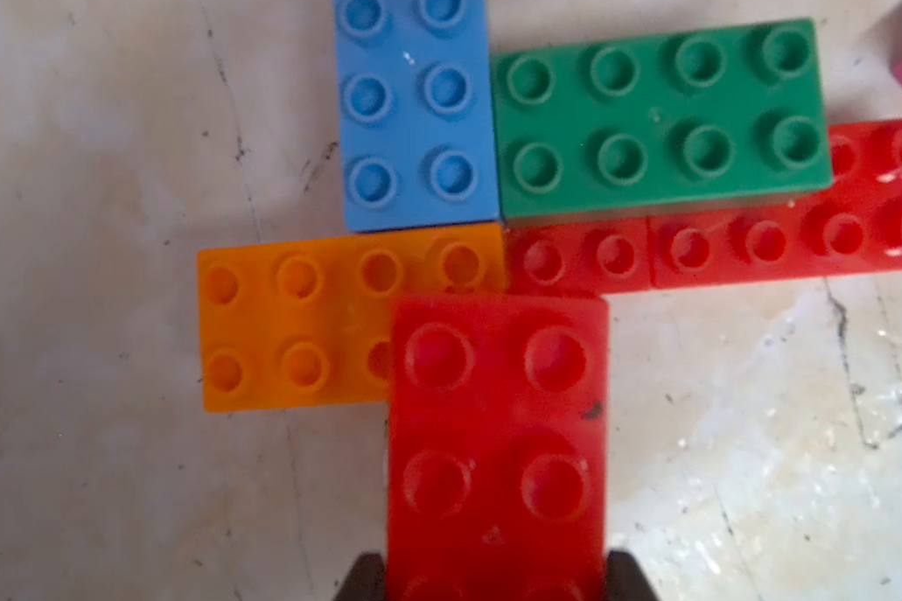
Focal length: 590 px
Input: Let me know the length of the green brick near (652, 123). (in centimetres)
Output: Roughly 6.3 cm.
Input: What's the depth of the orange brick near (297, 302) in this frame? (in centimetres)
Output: Somewhere near 11.7 cm.
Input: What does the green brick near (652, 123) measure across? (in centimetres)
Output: Approximately 3.2 cm.
